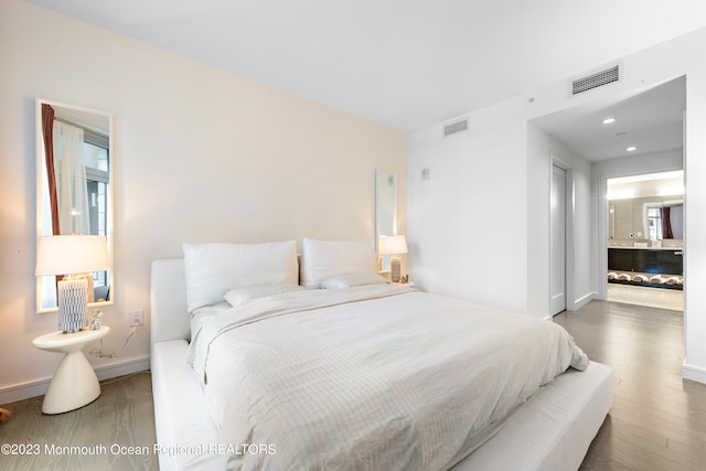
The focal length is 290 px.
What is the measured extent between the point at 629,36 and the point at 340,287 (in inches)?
123

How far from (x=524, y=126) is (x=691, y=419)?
2.75 m

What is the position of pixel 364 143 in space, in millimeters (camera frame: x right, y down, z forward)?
(158, -1249, 3895)

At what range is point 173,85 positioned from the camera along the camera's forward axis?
249cm

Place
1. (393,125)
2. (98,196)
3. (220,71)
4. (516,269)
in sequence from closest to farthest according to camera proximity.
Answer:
(98,196) < (220,71) < (516,269) < (393,125)

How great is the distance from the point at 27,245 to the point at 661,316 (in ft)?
22.4

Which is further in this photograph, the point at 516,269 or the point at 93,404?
the point at 516,269

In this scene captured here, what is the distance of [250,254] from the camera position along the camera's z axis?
248 centimetres

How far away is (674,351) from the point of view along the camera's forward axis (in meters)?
2.75

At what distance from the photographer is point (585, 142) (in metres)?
3.97

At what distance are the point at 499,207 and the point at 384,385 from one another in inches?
118

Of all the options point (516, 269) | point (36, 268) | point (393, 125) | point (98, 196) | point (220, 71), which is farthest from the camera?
point (393, 125)

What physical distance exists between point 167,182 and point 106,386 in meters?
1.61

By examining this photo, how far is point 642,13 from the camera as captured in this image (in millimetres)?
2025

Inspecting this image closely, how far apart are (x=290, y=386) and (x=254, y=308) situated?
87 centimetres

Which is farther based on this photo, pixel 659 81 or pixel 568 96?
pixel 568 96

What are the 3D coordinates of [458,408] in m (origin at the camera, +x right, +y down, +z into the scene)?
(0.38, 0.63, 1.03)

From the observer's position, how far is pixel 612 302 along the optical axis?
475 centimetres

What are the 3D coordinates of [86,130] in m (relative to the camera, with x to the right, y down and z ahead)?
(-1.99, -0.78, 2.13)

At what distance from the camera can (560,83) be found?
115 inches

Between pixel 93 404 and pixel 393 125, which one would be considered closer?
pixel 93 404

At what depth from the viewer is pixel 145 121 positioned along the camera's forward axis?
235 centimetres

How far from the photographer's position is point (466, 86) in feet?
9.92
